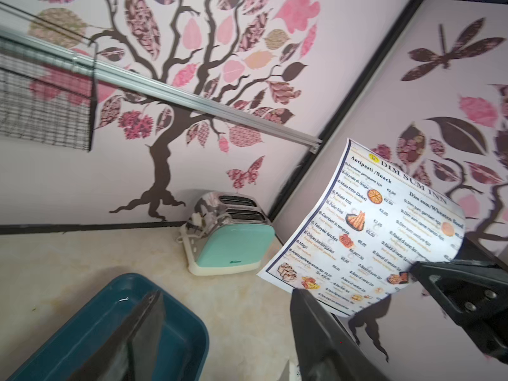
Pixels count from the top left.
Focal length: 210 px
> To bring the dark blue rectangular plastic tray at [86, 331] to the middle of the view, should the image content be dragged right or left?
right
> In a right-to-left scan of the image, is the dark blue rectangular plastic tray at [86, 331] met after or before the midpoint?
after
